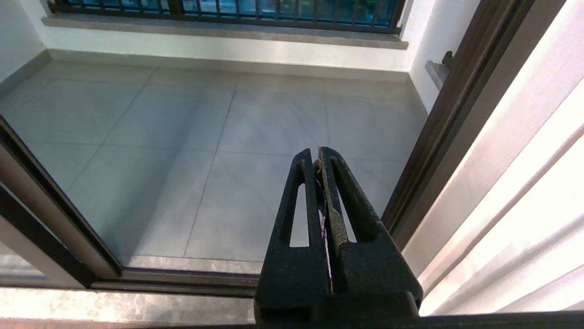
What depth would a depth sensor at the camera report for the surface at (56, 85) (feet)? No need to be exact. Write numbers in words.
Answer:
six feet
Which has more distance from the camera: the surface at (394, 230) or the surface at (421, 135)?
Answer:
the surface at (394, 230)
Is it the case that the surface at (74, 300) is closer to the camera than the surface at (259, 159)? Return a boolean.
Answer:
true
The surface at (293, 119) closer than 10 feet to the lens? Return a boolean.
Answer:
true
